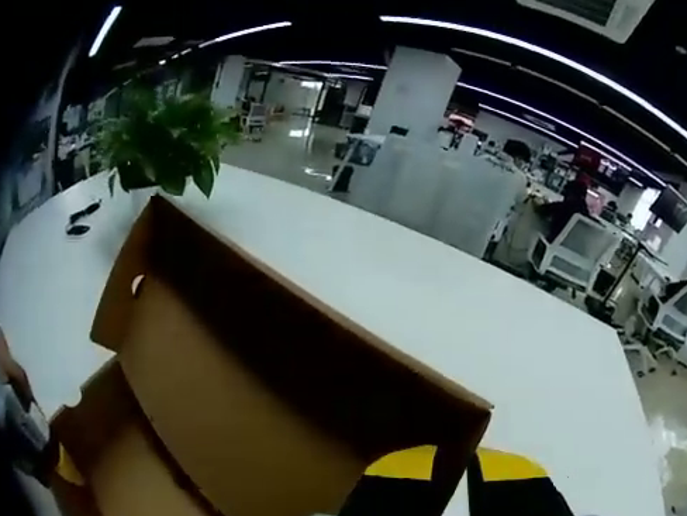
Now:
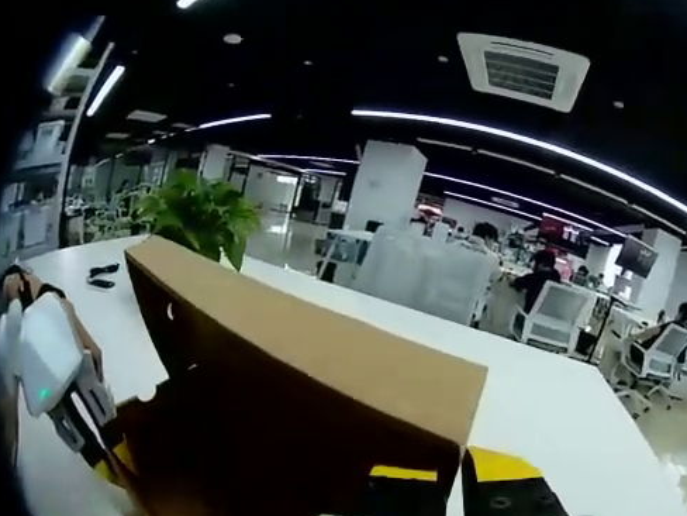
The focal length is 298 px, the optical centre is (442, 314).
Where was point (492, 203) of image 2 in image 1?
[526, 122]
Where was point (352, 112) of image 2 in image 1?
[381, 17]
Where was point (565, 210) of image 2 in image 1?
[603, 143]
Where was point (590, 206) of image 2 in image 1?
[631, 144]
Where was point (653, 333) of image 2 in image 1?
[673, 288]
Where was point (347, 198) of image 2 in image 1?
[371, 102]
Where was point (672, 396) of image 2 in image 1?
[678, 361]
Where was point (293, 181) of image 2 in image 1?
[317, 85]
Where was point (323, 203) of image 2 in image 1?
[348, 107]
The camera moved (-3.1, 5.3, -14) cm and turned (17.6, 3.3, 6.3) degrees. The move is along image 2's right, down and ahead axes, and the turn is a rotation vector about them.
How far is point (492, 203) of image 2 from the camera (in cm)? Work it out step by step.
Same point in image 1: (526, 122)
Lens distortion: too large to triangulate
Depth by eye ≈ 517.3 cm
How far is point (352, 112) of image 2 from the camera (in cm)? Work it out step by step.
Same point in image 1: (381, 17)
Lens distortion: too large to triangulate
Depth by eye ≈ 358.6 cm
